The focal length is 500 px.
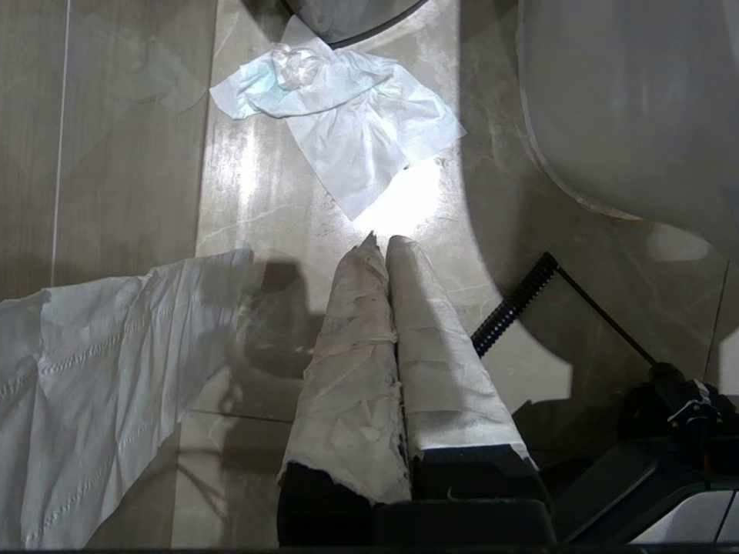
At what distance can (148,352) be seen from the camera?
0.214 meters

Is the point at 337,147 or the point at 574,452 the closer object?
the point at 337,147

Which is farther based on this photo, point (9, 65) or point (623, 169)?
point (623, 169)

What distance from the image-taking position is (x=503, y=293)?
631 millimetres

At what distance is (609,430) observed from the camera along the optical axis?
658mm

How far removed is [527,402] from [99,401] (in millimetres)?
575

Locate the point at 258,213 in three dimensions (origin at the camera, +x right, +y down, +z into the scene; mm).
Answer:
(-132, -74, 582)

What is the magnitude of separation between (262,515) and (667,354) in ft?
1.838

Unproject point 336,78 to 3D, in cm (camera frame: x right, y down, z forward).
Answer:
(-3.7, -22.2, 55.6)

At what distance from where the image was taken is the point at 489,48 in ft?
1.945

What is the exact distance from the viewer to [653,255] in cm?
63.5

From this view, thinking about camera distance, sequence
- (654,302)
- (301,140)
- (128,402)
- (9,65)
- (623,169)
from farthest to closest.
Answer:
(654,302) > (301,140) > (623,169) > (9,65) > (128,402)

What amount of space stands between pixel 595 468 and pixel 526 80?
1.392ft

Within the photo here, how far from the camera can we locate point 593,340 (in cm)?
64.1

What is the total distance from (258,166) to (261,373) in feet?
0.822

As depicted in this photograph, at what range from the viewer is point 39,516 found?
0.141m

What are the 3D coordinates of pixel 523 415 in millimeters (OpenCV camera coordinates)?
(198, 179, 649)

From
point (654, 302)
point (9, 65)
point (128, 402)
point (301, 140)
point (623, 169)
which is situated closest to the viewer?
point (128, 402)

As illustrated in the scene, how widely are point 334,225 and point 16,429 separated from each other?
1.563ft

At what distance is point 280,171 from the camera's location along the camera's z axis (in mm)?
577

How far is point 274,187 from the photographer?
57.9cm

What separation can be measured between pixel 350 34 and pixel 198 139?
0.204 meters
